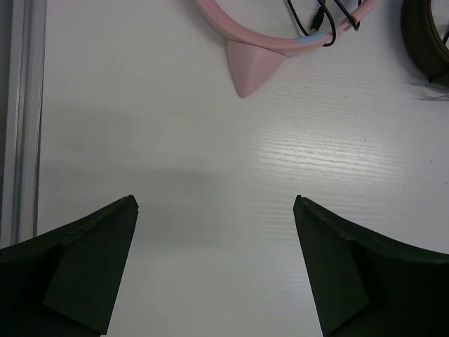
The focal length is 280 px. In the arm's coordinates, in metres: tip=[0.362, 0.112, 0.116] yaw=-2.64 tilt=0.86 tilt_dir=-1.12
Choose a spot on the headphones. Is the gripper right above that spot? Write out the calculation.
Headphones: pixel (256, 54)
Spot straight below the gripper: (212, 186)
Error right in the image ≈ 0.037 m
Error up in the image ≈ 0.113 m
Image right, in the arm's axes = (cos(yaw), sin(yaw)) = (cos(-2.64), sin(-2.64)) = (-0.877, -0.481)
Image up, in the arm's axes = (-sin(yaw), cos(yaw)) = (0.481, -0.877)
Move = error right · image right + error up · image up = 0.037 · (-0.877, -0.481) + 0.113 · (0.481, -0.877) = (0.022, -0.117) m
New position = tip + move = (0.362, 0.112) + (0.022, -0.117) = (0.384, -0.005) m
Length of the move = √(0.022² + (-0.117)²) = 0.119 m
Lined up (within 0.02 m)? 0.119 ≥ 0.02, so no
